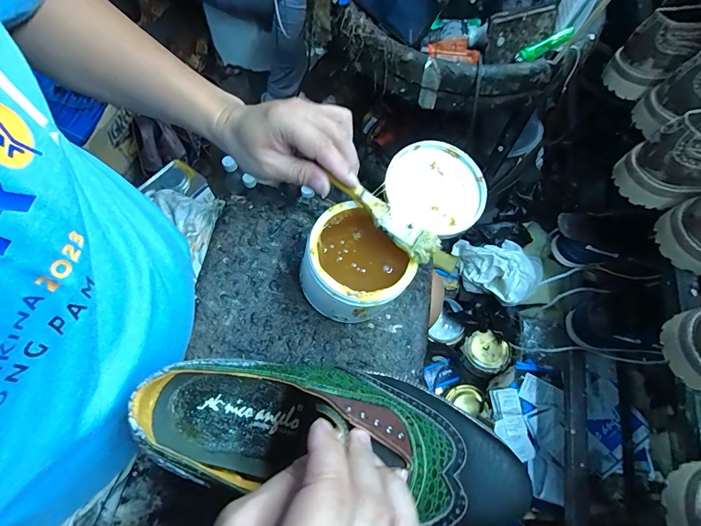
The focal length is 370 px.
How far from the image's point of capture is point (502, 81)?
0.491 m

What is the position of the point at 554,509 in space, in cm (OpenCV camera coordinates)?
(33.4, 40.4, 59.9)

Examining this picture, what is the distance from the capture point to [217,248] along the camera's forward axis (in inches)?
15.86

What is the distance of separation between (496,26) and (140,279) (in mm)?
504

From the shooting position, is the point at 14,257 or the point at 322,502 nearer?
the point at 322,502

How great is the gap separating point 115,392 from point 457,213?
1.106ft

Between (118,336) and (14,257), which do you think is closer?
(14,257)

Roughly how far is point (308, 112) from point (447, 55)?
27.6 centimetres

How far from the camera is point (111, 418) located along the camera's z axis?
9.73 inches

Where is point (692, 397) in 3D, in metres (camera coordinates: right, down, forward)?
(0.344, 0.135, 0.366)

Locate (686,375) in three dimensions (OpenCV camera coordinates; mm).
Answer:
(334, 112, 363)

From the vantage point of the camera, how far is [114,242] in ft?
0.898

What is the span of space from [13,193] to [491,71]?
0.515 m

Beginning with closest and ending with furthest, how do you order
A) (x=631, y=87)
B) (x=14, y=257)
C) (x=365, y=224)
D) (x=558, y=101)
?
(x=14, y=257) → (x=365, y=224) → (x=631, y=87) → (x=558, y=101)

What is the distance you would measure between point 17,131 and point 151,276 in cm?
12.9

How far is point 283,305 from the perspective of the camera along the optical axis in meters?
0.393

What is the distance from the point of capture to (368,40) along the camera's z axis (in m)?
0.524

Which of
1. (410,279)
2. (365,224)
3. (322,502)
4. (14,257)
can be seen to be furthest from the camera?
(365,224)

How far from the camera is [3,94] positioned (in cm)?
18.3

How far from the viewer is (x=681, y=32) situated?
1.500ft

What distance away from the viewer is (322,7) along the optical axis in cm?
56.8

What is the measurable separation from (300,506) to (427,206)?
1.021 feet

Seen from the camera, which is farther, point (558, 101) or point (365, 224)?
point (558, 101)
